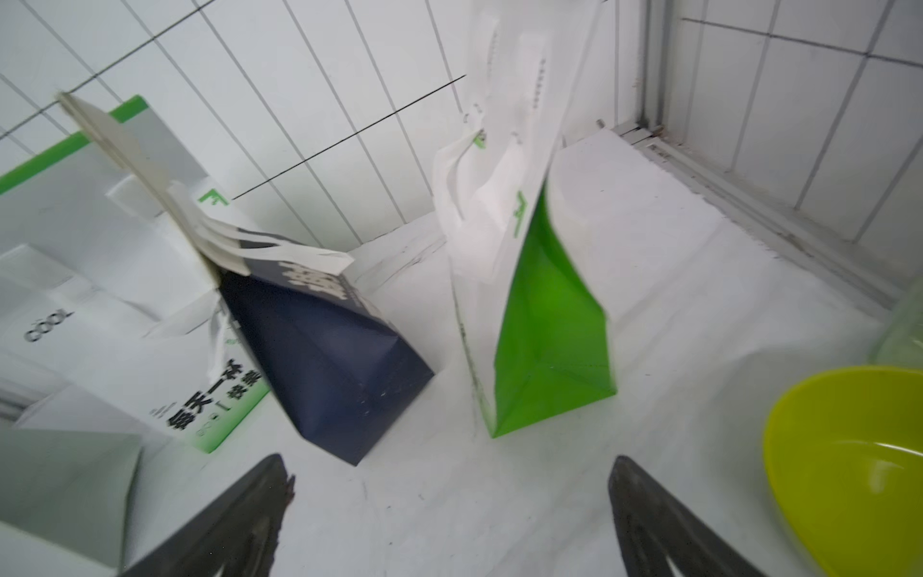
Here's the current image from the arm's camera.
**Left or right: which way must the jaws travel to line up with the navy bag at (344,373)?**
left

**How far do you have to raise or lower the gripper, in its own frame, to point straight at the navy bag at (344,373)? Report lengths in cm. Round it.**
7 down

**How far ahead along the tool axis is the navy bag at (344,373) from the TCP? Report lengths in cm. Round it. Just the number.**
12

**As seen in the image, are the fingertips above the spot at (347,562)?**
yes

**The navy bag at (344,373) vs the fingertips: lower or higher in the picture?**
higher

